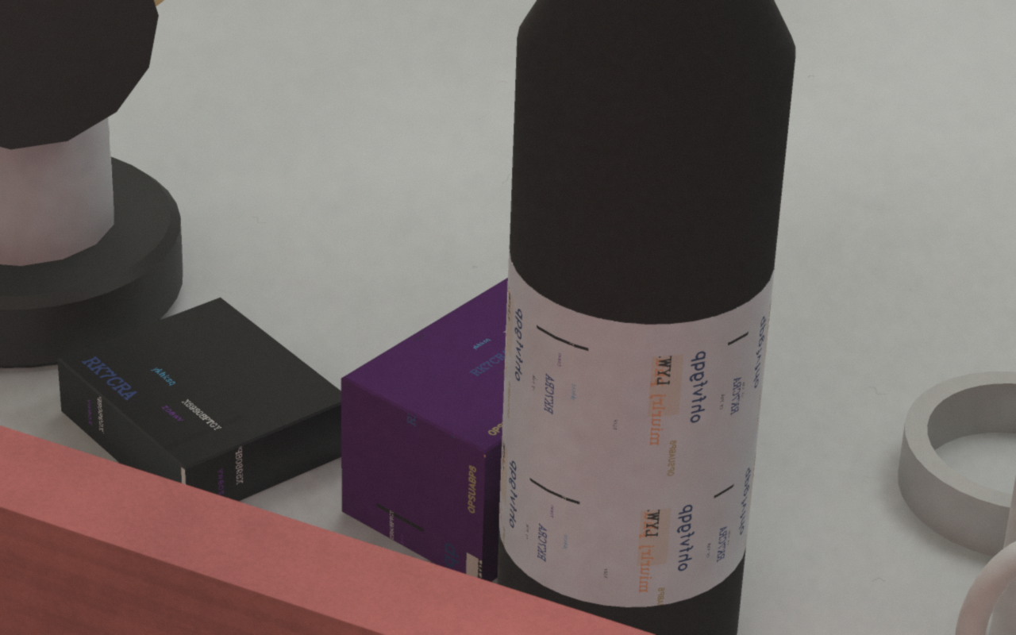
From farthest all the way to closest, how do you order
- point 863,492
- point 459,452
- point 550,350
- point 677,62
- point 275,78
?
point 275,78 → point 863,492 → point 459,452 → point 550,350 → point 677,62

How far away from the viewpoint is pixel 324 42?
1323 mm

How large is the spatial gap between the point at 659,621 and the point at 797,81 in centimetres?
47.6

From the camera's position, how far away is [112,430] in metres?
1.009

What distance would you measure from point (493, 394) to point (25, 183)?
0.750 feet

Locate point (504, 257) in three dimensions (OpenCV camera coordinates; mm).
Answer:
(-2, -27, 1152)

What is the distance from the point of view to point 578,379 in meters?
0.842

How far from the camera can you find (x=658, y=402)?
2.760 ft

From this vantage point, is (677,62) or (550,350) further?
(550,350)

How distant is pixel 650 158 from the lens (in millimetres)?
792

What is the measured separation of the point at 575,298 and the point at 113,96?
0.905ft

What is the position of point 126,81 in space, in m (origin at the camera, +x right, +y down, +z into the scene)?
(-0.150, -0.093, 1.022)

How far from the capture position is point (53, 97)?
3.328ft

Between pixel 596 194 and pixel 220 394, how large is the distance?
25.8cm

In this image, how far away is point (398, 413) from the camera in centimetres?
94.4

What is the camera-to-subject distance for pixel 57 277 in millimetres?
1062

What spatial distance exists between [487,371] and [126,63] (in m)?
0.193

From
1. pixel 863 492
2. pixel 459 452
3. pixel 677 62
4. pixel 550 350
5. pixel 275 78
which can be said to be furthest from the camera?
pixel 275 78

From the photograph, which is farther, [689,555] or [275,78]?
[275,78]

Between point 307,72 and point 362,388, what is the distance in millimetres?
375

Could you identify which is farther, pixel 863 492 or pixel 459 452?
pixel 863 492

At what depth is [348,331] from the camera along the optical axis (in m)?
1.098

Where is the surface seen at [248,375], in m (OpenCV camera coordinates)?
(-0.102, 0.023, 1.021)
